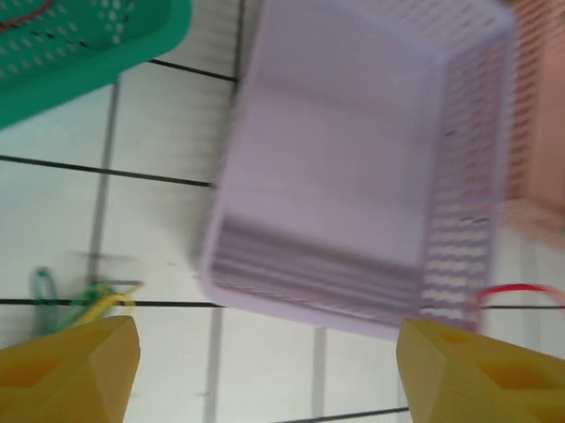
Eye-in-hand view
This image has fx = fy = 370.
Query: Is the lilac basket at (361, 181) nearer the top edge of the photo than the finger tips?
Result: Yes.
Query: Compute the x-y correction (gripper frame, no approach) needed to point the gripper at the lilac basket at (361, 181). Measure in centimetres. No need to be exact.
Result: Move the gripper 10 centimetres right and 8 centimetres down.
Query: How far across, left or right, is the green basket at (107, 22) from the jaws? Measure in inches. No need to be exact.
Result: 5 inches left, approximately.
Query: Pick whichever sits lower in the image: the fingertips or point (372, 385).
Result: In the image, point (372, 385) appears lower than the fingertips.
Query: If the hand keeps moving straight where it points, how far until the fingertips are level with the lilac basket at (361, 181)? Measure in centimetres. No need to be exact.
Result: 28 centimetres in the pointing direction.
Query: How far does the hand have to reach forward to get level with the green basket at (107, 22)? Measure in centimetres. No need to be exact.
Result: Roughly 25 centimetres ahead of the tips.
